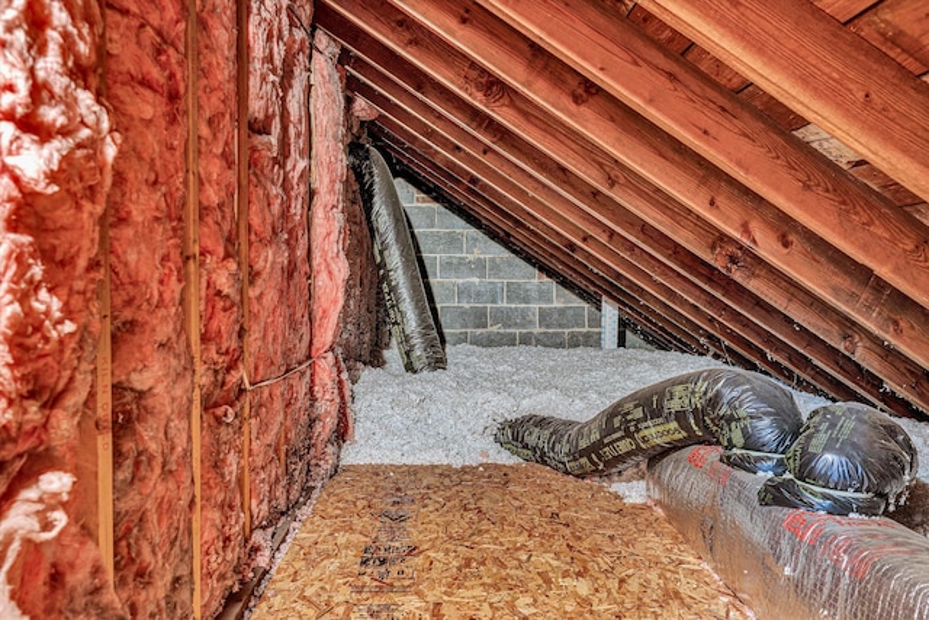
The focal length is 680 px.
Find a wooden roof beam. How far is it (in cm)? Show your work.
Location: (639, 259)
Edges: (347, 84), (909, 411)
Apparent span = sqrt((909 - 347)**2 + (411 - 84)**2) = 650 px
True span ~ 272.1 cm
Depth = focal length * true span / apparent span = 680 * 272.1 / 650 = 284.7 cm
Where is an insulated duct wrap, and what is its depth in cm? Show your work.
Location: (666, 424)
Edges: (501, 445), (797, 410)
Apparent span = sqrt((797 - 501)**2 + (445 - 410)**2) = 298 px
True span ~ 100.3 cm
Depth = focal length * true span / apparent span = 680 * 100.3 / 298 = 228.9 cm
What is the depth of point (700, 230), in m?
2.283
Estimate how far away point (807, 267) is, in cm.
198.8
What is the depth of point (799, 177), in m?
1.764
